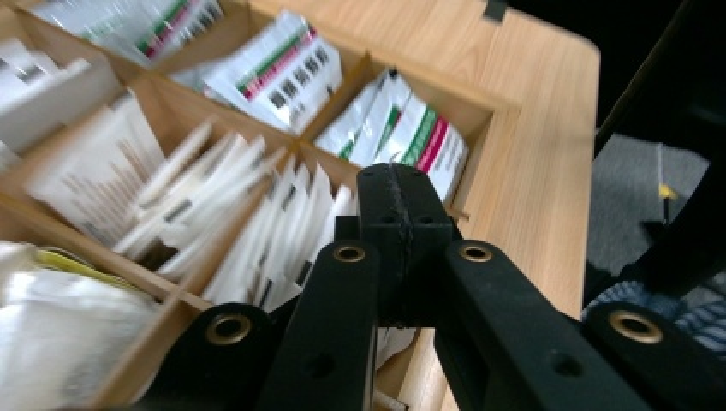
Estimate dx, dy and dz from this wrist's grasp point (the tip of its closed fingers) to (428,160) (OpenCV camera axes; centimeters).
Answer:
(2.5, -1.6, 6.3)

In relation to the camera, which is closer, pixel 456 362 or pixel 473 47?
pixel 456 362

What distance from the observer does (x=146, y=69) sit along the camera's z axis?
0.499ft

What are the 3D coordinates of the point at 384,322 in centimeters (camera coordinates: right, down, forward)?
(0.5, 2.7, 8.6)

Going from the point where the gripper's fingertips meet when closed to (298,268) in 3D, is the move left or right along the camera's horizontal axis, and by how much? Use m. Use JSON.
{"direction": "left", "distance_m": 0.026}

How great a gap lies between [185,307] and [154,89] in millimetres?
96

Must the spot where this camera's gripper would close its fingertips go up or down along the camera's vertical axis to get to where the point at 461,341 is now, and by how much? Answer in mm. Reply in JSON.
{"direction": "down", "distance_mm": 33}

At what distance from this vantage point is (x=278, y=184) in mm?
130

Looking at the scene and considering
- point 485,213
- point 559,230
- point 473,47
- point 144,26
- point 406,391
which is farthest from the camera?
point 473,47

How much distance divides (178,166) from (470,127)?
13.5 centimetres

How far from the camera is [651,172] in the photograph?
1.208 m

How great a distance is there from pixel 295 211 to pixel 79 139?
0.082m

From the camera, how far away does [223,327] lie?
0.062 meters

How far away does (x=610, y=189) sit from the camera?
1.130 m

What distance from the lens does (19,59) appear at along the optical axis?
0.160m

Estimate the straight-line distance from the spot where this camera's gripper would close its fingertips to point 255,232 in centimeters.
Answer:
4.2

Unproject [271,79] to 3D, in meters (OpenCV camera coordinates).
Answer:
(-0.040, -0.056, 0.164)

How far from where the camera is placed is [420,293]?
8.6cm

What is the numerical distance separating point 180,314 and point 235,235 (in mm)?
28

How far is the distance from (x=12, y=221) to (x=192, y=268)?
0.057 meters

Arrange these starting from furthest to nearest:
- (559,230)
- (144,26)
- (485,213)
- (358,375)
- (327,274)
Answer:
1. (559,230)
2. (144,26)
3. (485,213)
4. (327,274)
5. (358,375)

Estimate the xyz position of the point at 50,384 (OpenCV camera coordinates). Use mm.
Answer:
(-82, 47, 97)

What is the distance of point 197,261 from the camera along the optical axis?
0.112m

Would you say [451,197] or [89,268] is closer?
[89,268]

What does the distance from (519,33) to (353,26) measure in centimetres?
17.3

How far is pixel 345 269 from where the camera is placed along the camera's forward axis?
7.3cm
